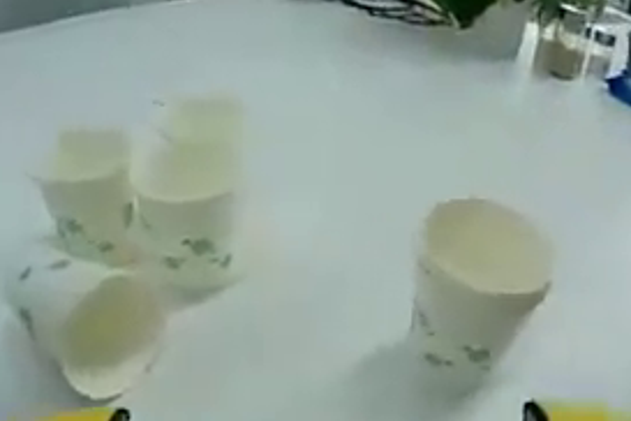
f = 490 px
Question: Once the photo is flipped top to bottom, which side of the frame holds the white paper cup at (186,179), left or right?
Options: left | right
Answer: left

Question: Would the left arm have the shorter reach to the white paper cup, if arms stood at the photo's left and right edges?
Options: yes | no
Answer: yes

